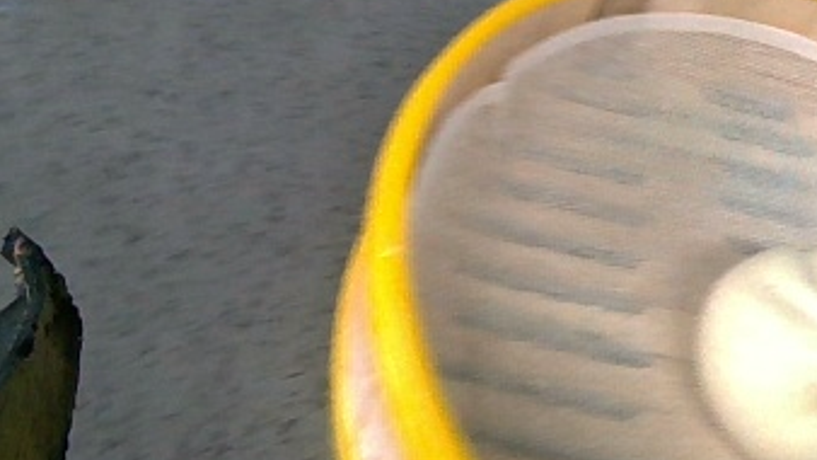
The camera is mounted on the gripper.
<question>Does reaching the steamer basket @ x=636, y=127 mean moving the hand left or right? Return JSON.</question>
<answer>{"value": "right"}</answer>
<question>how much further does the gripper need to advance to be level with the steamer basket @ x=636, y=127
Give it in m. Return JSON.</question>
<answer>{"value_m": 0.164}</answer>
